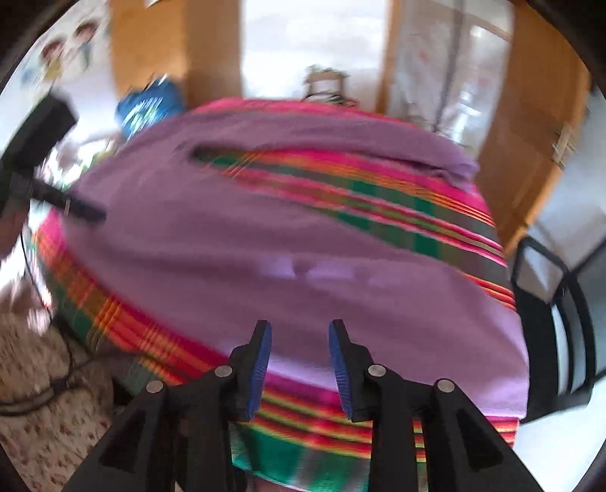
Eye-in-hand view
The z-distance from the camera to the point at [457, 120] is 115 centimeters.
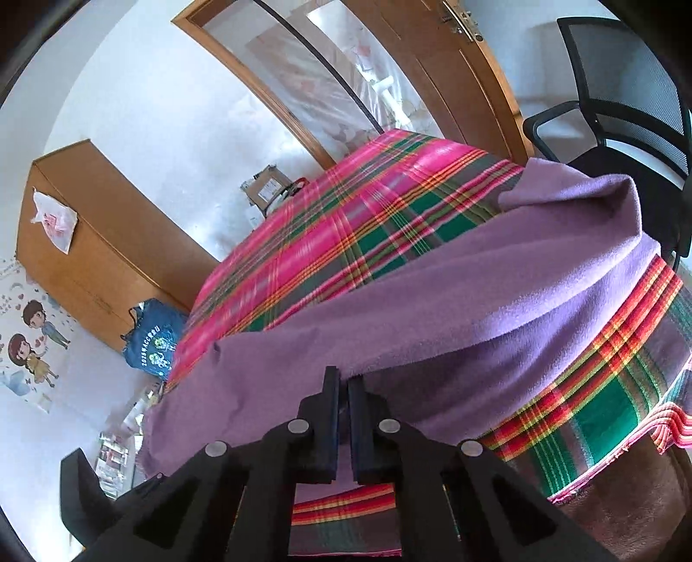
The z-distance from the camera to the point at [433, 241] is 25 centimeters.
